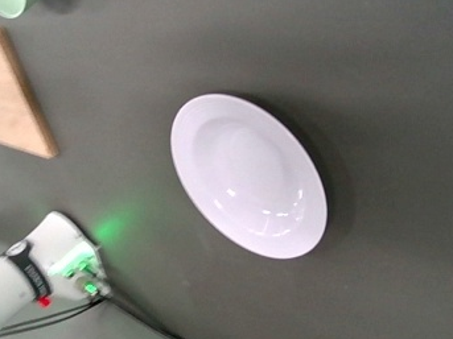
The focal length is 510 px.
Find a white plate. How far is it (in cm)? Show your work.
Pixel: (248, 177)
Edge pixels: (181, 108), (316, 243)
Apparent span = sqrt((316 - 181)^2 + (243 - 108)^2) = 191 px
Real span ≈ 21.2 cm
Distance = focal length * real span / apparent span = 510 * 21.2 / 191 = 56.6 cm
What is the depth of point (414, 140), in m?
0.453
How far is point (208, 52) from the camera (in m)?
0.549
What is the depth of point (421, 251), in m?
0.517
